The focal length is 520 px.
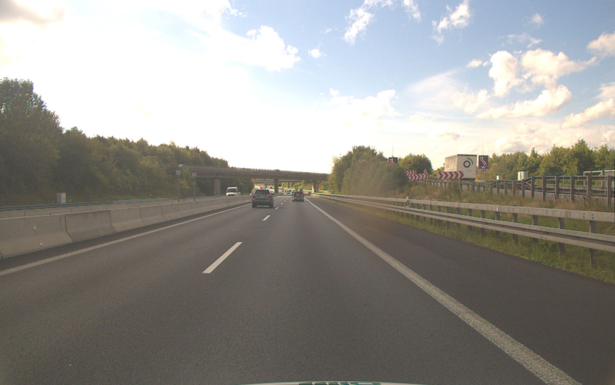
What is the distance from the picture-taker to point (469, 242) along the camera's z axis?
16.3m

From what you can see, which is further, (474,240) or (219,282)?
(474,240)

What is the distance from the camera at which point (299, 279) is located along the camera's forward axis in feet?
29.8

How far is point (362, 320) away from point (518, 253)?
8508mm

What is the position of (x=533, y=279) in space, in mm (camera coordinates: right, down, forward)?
(3983, 1557, 9339)

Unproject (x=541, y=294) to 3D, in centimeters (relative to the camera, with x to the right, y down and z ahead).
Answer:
(352, 154, 796)

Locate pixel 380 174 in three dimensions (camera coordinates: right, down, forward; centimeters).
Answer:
(804, -172, 6146)

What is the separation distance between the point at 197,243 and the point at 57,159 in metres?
47.3

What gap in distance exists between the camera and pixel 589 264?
11105 mm

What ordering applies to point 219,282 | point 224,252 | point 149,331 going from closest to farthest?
1. point 149,331
2. point 219,282
3. point 224,252

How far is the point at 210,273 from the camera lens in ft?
31.9

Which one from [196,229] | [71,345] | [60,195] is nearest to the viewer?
[71,345]

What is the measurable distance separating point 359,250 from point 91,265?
21.2 ft

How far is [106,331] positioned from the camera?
220 inches

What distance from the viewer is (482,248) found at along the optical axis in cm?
1456

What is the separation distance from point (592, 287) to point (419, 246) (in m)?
6.55

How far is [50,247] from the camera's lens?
1312 cm

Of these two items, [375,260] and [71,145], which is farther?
[71,145]

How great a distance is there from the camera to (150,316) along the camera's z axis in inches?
250

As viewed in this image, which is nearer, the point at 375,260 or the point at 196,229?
the point at 375,260

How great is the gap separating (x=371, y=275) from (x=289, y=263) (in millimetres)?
2208

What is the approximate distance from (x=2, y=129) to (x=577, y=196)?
174 feet

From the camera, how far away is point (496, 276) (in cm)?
972
